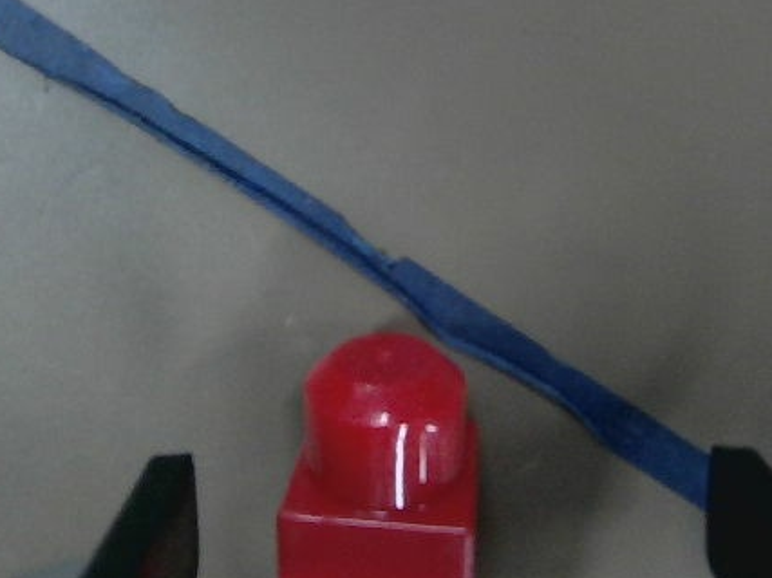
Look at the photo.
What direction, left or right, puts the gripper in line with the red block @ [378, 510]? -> Left
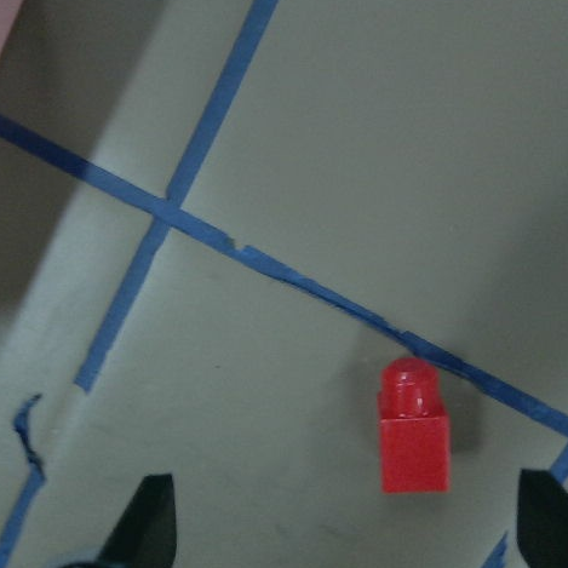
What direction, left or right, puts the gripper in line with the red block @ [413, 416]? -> Right
